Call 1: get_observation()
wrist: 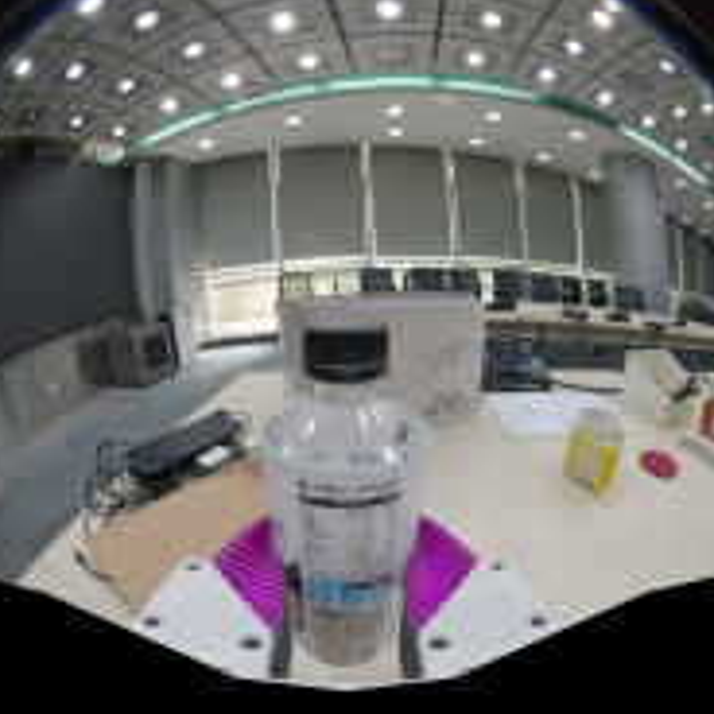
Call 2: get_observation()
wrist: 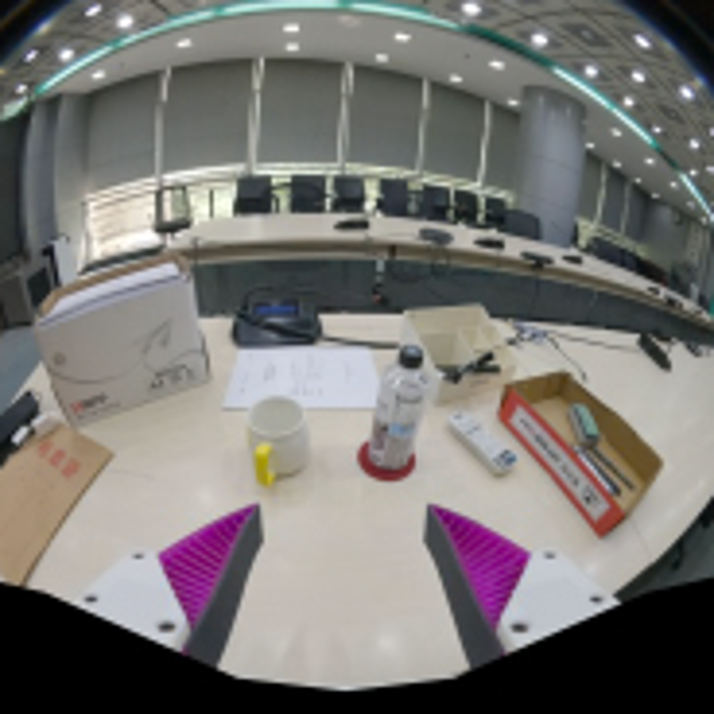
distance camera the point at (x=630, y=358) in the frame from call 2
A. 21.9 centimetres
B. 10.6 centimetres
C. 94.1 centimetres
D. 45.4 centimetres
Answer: C
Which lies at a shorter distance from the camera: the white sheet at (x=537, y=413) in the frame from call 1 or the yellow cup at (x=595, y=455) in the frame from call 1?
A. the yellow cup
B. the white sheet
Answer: A
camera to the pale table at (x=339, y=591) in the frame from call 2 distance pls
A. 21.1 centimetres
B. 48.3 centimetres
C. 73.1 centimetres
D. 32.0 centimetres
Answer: D
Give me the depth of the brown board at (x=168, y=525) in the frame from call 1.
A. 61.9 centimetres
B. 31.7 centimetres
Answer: B
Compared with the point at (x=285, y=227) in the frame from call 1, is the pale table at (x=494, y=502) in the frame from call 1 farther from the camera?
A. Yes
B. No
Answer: B
